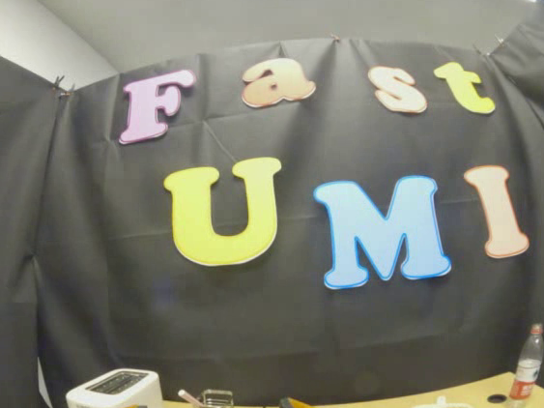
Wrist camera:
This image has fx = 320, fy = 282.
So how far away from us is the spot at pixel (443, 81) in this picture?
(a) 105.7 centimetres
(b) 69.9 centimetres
a
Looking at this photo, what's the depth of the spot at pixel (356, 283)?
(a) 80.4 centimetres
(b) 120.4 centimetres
a
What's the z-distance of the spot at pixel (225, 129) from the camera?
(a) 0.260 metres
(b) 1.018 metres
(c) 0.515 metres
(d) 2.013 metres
b
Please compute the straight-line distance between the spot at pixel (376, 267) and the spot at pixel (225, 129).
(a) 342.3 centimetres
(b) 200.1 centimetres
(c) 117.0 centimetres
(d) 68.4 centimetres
d
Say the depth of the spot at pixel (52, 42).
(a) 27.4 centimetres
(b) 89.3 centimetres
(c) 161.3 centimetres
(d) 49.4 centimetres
c
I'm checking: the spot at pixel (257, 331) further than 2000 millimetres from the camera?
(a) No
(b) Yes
a
